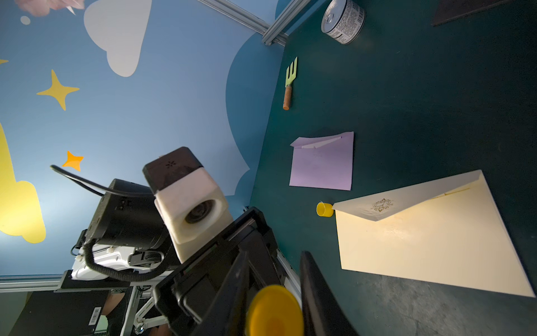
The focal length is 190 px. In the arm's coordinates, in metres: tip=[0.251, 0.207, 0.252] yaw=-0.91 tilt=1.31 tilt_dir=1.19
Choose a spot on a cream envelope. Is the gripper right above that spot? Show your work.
Cream envelope: pixel (428, 231)
Going straight down, the gripper lands at: (482, 271)
Gap right in the image: about -0.034 m
Gap up in the image: about 0.042 m
Image right, in the arm's axes = (cos(yaw), sin(yaw)) = (cos(-0.91), sin(-0.91)) = (0.614, -0.790)
Image up, in the arm's axes = (-sin(yaw), cos(yaw)) = (0.790, 0.614)
Move = gap right * image right + gap up * image up = -0.034 * (0.614, -0.790) + 0.042 * (0.790, 0.614) = (0.012, 0.053) m
Goal = tip + move = (0.251, 0.207) + (0.012, 0.053) = (0.263, 0.260) m
Length of the move = sqrt(0.012^2 + 0.053^2) = 0.054 m
Lined up (within 0.02 m)? 0.054 >= 0.02, so no
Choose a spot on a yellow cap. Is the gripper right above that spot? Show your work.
Yellow cap: pixel (275, 313)
Going straight down, the gripper lands at: (482, 271)
Gap right in the image: about 0.013 m, ignoring height (the point only appears left of the landing spot because of the viewpoint)
Gap up in the image: about -0.015 m
Image right, in the arm's axes = (cos(yaw), sin(yaw)) = (cos(-0.91), sin(-0.91)) = (0.614, -0.790)
Image up, in the arm's axes = (-sin(yaw), cos(yaw)) = (0.790, 0.614)
Move = gap right * image right + gap up * image up = 0.013 * (0.614, -0.790) + (-0.015) * (0.790, 0.614) = (-0.004, -0.019) m
Goal = tip + move = (0.251, 0.207) + (-0.004, -0.019) = (0.247, 0.188) m
Length of the move = sqrt((-0.004)^2 + (-0.019)^2) = 0.019 m
Lined up (within 0.02 m)? 0.019 < 0.02, so yes
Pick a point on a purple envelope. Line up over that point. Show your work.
Purple envelope: pixel (321, 168)
Going straight down, the gripper lands at: (482, 271)
Gap right in the image: about -0.197 m
Gap up in the image: about 0.196 m
Image right, in the arm's axes = (cos(yaw), sin(yaw)) = (cos(-0.91), sin(-0.91)) = (0.614, -0.790)
Image up, in the arm's axes = (-sin(yaw), cos(yaw)) = (0.790, 0.614)
Move = gap right * image right + gap up * image up = -0.197 * (0.614, -0.790) + 0.196 * (0.790, 0.614) = (0.034, 0.276) m
Goal = tip + move = (0.251, 0.207) + (0.034, 0.276) = (0.285, 0.483) m
Length of the move = sqrt(0.034^2 + 0.276^2) = 0.278 m
Lined up already (within 0.02 m)? 0.278 >= 0.02, so no
